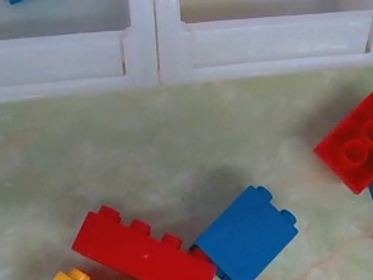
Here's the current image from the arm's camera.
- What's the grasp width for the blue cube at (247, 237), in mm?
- approx. 39 mm
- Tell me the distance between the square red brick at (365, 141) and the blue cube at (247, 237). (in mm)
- approx. 84 mm
